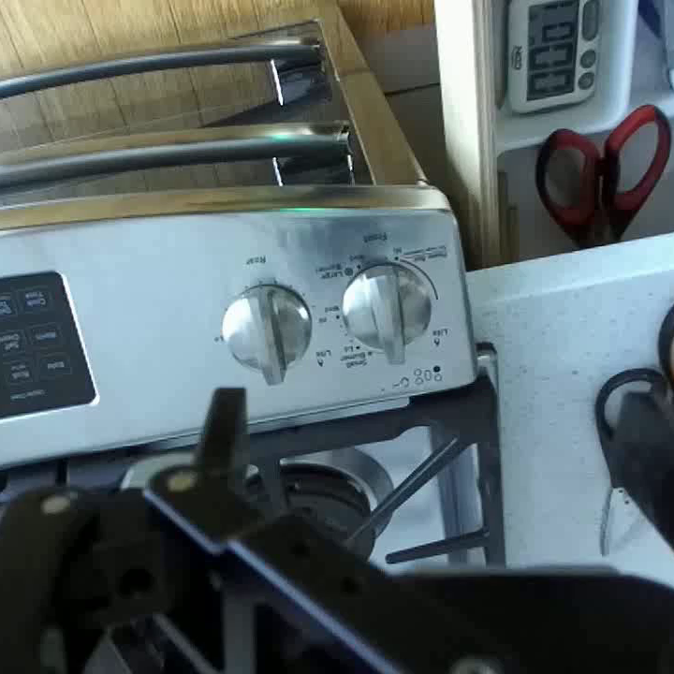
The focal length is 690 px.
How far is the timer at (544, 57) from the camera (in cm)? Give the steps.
Physical span ≈ 6.2 cm
Edge pixels: (508, 57), (597, 57)
Span in pixels = 597 - 508 = 89 px
Depth = focal length · physical span / span in pixels = 690 · 6.2 / 89 = 48.1 cm
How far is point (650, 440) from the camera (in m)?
0.143
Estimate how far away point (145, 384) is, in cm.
41.3
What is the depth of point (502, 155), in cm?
48.9
